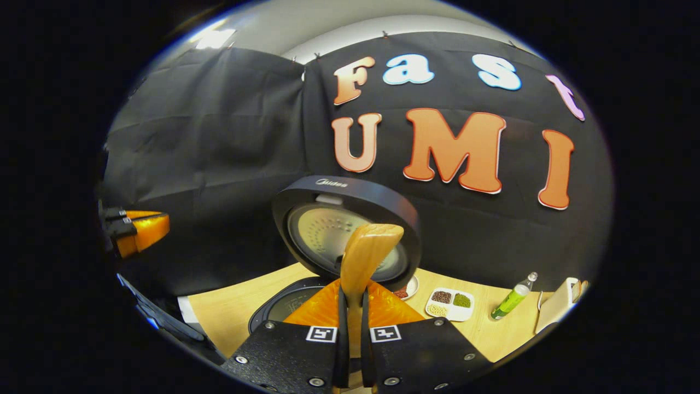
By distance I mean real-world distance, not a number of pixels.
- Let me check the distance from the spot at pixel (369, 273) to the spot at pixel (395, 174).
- ~605 mm
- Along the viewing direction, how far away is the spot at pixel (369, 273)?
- ~106 mm
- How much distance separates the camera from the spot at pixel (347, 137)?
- ~764 mm
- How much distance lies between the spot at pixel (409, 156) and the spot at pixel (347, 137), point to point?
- ~319 mm
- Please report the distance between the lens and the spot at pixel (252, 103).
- ~673 mm
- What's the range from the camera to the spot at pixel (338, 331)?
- ~65 mm
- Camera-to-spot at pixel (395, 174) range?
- ~661 mm
